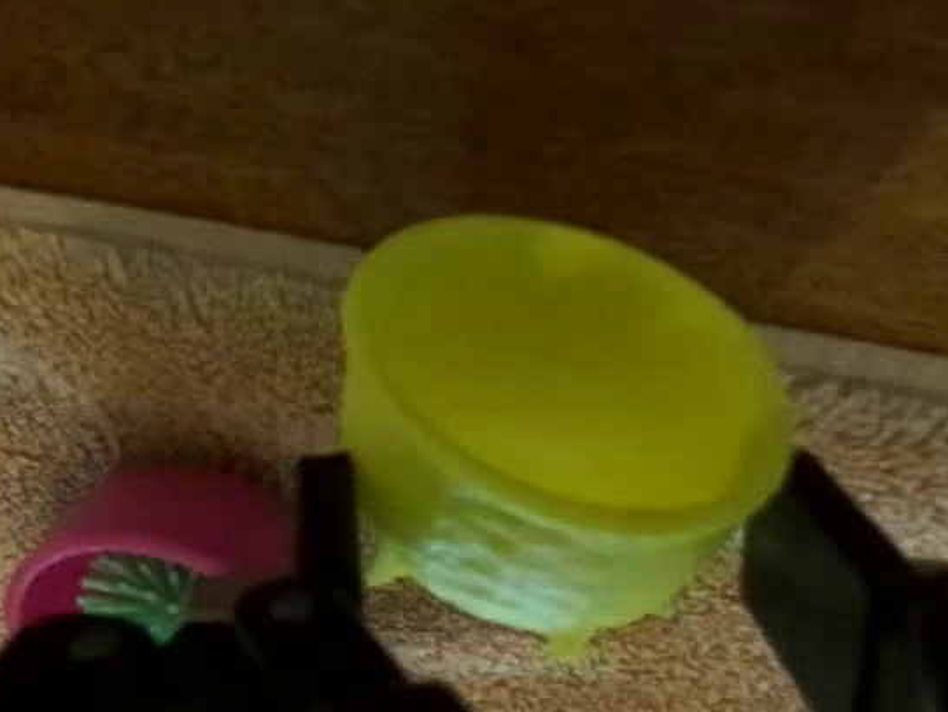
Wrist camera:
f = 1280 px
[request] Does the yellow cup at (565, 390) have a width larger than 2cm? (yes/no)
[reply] Yes.
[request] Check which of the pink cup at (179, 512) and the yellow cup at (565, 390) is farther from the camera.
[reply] The pink cup.
